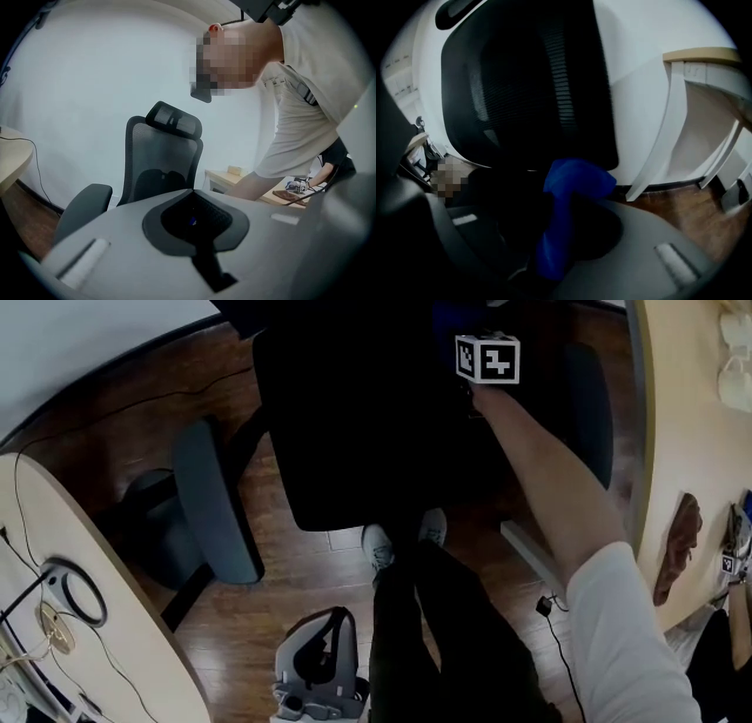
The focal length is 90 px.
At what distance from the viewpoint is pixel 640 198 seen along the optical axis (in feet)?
1.132
